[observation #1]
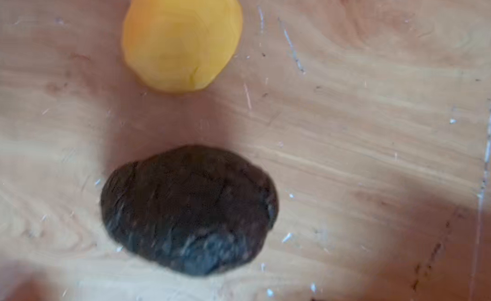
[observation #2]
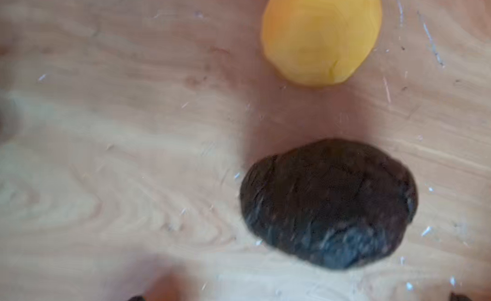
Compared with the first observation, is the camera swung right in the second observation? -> No
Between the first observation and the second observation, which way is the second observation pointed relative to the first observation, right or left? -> Left
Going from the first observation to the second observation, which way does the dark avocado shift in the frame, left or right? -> Right
